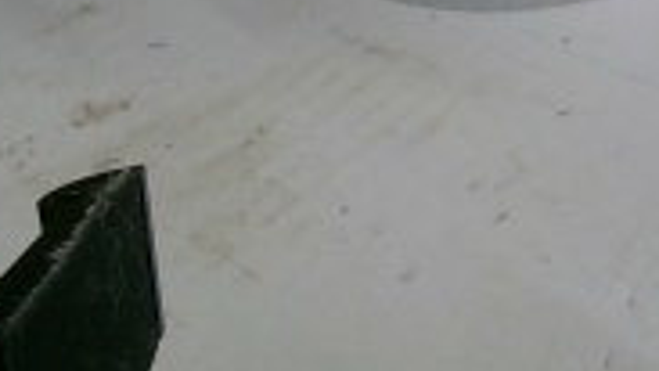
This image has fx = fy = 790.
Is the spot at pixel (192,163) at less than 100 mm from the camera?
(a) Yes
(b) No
(b)
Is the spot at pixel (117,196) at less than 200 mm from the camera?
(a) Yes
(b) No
(a)
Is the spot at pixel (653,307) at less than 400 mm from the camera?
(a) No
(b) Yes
(b)
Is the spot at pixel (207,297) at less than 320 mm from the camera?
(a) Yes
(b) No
(a)
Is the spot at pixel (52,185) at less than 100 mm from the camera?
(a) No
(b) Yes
(a)
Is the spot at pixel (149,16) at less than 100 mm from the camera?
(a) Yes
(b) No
(b)
